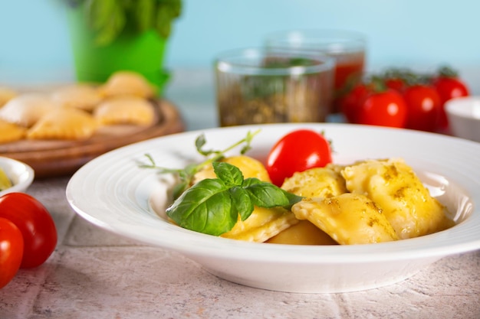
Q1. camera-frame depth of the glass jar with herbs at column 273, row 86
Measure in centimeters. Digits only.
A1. 69.2

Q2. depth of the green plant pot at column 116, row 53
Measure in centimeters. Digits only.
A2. 88.2

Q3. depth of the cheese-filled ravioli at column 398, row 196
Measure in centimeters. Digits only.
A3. 48.5

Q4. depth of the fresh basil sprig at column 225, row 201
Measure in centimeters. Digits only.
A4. 46.1

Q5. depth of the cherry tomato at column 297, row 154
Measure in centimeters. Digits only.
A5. 54.6

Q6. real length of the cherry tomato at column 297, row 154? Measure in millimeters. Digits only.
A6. 38

